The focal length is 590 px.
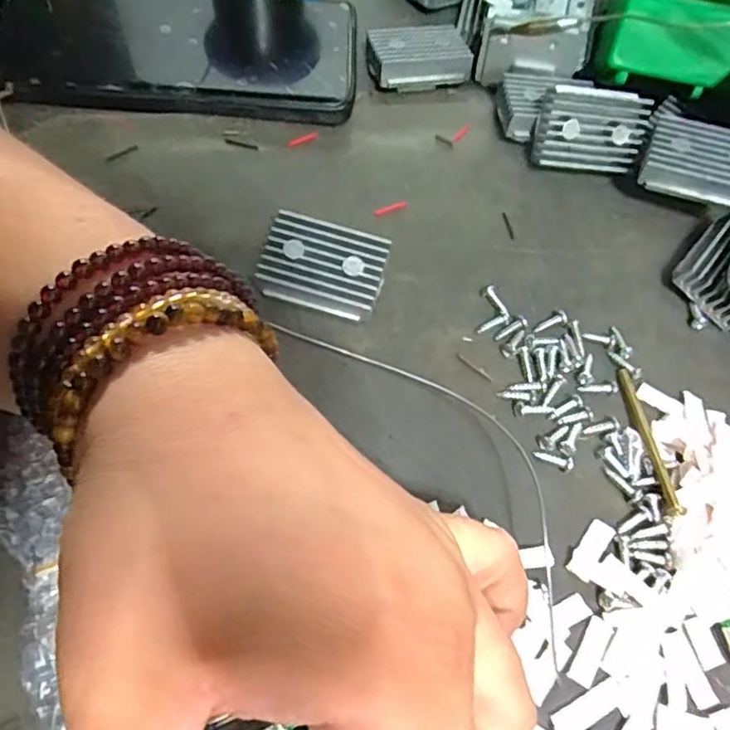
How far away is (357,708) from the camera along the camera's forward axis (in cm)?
9.3

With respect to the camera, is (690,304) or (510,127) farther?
(510,127)

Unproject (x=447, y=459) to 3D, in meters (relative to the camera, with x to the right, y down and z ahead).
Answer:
(0.029, 0.033, 0.209)

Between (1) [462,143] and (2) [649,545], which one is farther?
(1) [462,143]

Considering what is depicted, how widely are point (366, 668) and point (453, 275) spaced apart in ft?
0.575

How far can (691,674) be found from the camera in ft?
0.600

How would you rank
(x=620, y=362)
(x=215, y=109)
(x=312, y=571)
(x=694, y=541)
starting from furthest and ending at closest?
(x=215, y=109) > (x=620, y=362) > (x=694, y=541) > (x=312, y=571)

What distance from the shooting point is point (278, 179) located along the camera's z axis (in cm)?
25.7

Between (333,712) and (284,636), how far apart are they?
0.014m

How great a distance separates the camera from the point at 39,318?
12.0cm

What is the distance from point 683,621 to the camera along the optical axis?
18.9 cm

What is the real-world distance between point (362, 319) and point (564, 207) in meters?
0.113

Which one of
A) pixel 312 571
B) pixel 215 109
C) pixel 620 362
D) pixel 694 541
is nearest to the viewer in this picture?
pixel 312 571

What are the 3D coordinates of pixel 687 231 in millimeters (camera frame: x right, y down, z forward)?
(145, -60, 267)

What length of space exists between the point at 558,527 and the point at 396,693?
4.82 inches

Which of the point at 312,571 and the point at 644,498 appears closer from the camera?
the point at 312,571

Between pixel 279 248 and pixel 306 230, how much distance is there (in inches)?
0.48

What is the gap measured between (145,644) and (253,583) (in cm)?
1.9

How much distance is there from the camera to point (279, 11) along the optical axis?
330 mm

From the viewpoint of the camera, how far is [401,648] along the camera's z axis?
95mm

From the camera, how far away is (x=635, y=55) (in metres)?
0.261

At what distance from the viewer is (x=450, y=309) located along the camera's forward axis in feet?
0.774

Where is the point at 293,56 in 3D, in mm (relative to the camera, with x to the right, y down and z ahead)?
(-44, -190, 366)
